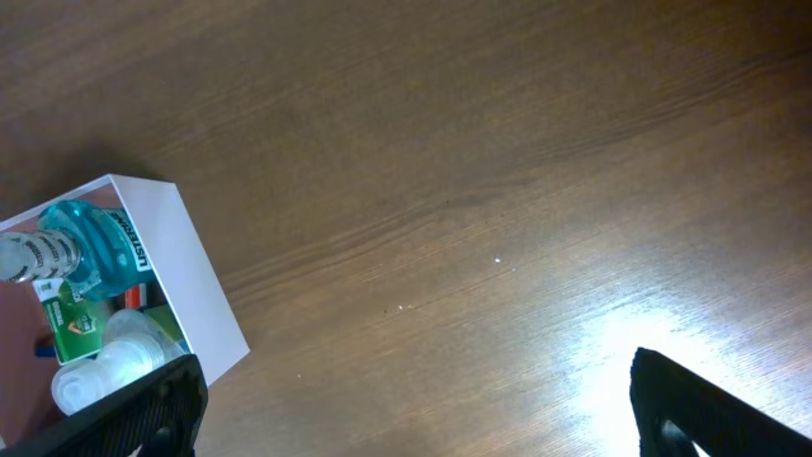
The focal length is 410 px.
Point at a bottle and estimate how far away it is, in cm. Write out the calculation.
Position in the image: (83, 248)
Edges: (71, 286), (88, 203)
Size in pixels = sqrt((88 - 71)^2 + (286 - 203)^2) = 85 px
Actual size: about 6.3 cm
Depth = focal length * actual size / size in pixels = 410 * 6.3 / 85 = 30.4 cm
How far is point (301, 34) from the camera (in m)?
0.416
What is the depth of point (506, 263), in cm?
41.8
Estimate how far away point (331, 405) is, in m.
0.425
